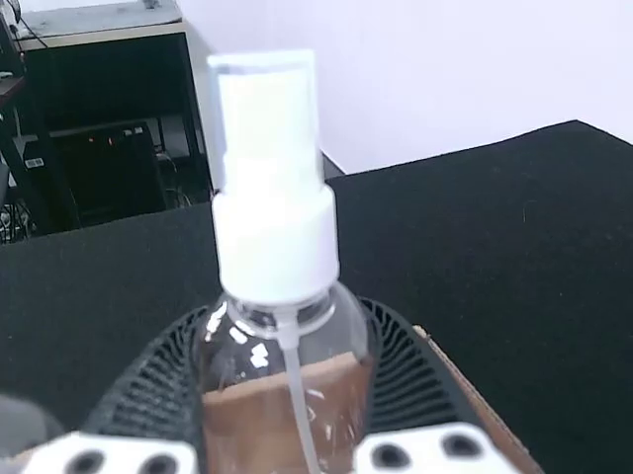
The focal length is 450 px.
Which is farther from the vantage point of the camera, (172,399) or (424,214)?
(424,214)

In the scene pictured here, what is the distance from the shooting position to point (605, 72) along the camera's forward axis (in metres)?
0.404

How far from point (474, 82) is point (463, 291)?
403mm

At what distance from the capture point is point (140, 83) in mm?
1540

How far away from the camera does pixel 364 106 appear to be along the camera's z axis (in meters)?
0.860

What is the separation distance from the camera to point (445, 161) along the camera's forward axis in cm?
35.1

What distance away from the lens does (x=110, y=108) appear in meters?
1.532

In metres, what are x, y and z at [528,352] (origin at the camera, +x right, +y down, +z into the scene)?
(0.106, 0.058, 0.219)

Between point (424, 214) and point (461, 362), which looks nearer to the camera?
point (461, 362)

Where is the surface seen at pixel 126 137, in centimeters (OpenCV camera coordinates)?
(-59.5, -30.6, 145.3)

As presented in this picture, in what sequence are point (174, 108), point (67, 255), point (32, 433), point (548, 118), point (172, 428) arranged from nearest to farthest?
1. point (172, 428)
2. point (32, 433)
3. point (67, 255)
4. point (548, 118)
5. point (174, 108)

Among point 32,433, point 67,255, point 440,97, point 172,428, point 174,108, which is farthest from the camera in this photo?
point 174,108

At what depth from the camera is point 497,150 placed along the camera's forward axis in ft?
1.194

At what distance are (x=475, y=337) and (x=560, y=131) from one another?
0.246m

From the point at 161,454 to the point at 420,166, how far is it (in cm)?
30.5

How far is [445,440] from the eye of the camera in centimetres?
7.8

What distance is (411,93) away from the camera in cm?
70.2

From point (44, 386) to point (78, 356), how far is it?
0.059ft

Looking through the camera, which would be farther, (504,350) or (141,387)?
(504,350)

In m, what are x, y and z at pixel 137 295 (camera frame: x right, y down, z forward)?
(-0.092, 0.034, 0.239)

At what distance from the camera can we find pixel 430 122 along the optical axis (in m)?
0.676

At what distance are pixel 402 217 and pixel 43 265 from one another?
22.3 cm

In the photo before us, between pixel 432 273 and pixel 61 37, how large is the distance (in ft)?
4.641
